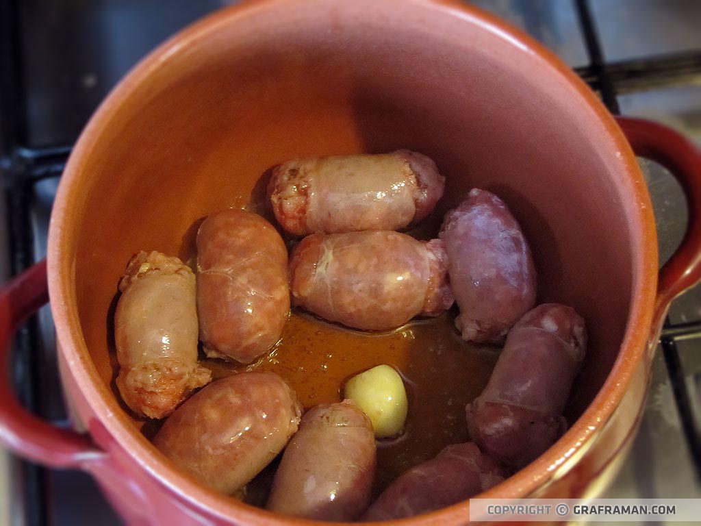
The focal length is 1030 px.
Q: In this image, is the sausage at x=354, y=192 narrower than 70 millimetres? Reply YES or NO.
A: YES
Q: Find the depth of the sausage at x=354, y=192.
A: 486 millimetres
